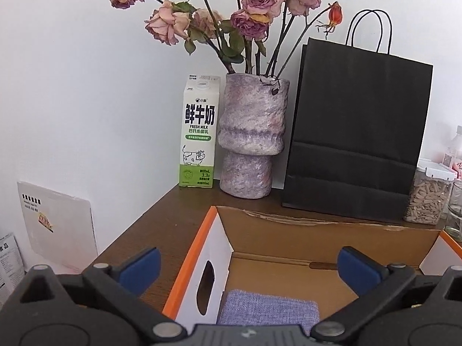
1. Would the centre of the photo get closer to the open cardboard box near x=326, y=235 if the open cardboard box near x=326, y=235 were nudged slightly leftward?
Yes.
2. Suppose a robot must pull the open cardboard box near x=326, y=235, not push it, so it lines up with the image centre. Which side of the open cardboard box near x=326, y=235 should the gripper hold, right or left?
Left.
